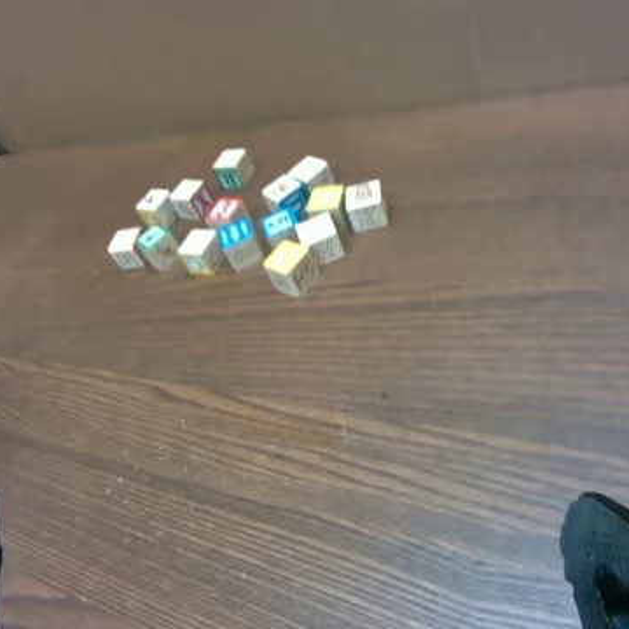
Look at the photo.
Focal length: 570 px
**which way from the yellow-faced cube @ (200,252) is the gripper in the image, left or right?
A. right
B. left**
A

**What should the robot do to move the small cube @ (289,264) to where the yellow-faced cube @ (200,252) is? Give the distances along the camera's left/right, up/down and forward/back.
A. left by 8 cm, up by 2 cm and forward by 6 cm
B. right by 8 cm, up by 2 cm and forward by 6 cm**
A

